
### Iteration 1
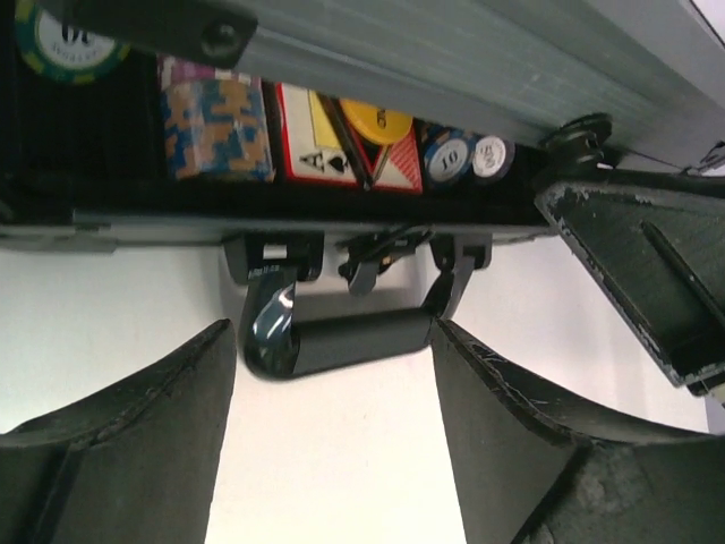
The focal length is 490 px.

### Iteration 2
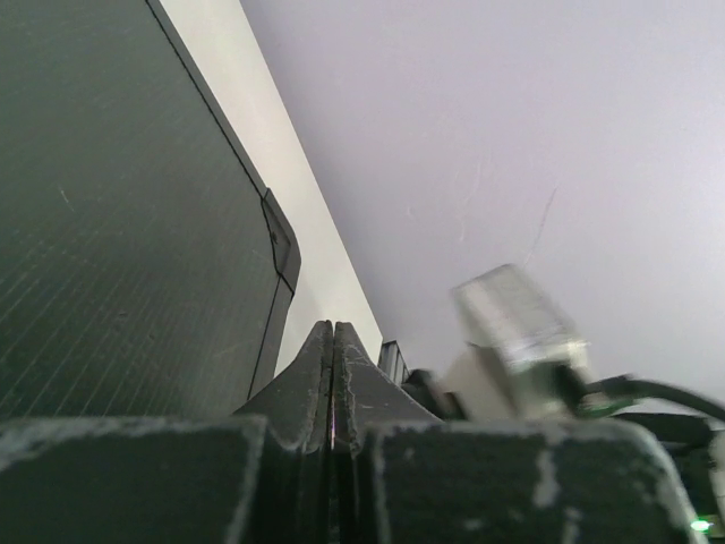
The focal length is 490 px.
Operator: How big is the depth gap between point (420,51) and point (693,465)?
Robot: Roughly 48.0 cm farther from the camera.
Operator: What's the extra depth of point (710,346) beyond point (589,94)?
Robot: That's about 10.0 cm.
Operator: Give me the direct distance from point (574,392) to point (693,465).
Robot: Just about 7.2 cm.
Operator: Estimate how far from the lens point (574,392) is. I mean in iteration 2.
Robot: 15.7 cm, roughly.
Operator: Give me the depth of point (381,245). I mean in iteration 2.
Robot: 77.0 cm.
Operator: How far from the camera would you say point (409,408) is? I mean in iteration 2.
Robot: Close to 8.5 cm.
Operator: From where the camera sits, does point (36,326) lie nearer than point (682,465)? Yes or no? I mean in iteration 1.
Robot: No
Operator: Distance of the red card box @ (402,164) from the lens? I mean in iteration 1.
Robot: I'd say 24.4 cm.
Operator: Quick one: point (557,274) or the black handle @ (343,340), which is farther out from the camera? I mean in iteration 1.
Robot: The farther one is point (557,274).
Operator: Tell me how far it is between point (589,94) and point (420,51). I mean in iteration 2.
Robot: That's roughly 23.1 cm.
